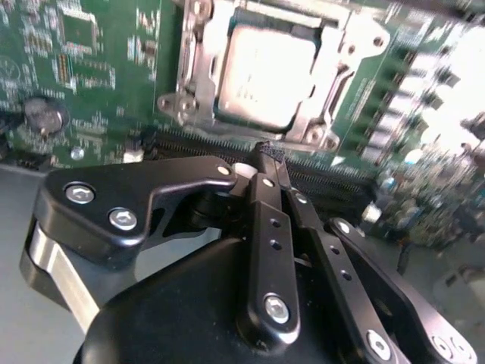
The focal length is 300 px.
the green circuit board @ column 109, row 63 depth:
15 cm.
